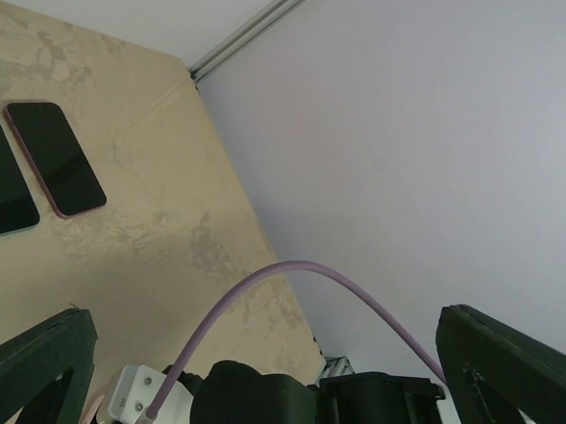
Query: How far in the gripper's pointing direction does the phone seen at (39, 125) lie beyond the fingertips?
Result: 36.0 centimeters
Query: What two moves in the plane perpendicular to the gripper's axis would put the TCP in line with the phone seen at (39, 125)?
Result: left: 26.5 centimeters; down: 4.5 centimeters
